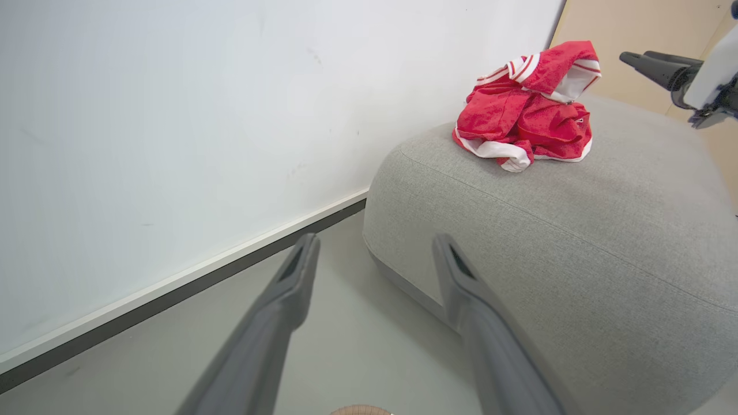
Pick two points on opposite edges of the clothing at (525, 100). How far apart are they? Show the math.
Actual span ≈ 15.1 cm
Opposite edges: (518, 58), (536, 159)
Span in pixels = √((536 - 518)² + (159 - 58)²) = 103 px
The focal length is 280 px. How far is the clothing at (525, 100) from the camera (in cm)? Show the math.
Depth = focal length × actual span / span in pixels = 280 × 15.1 / 103 = 41.0 cm
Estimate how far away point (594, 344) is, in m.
0.335
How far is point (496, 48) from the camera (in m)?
1.025
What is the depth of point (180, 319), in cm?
54.2
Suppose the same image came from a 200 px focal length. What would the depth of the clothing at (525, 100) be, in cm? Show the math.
Depth = focal length × actual span / span in pixels = 200 × 15.1 / 103 = 29.3 cm
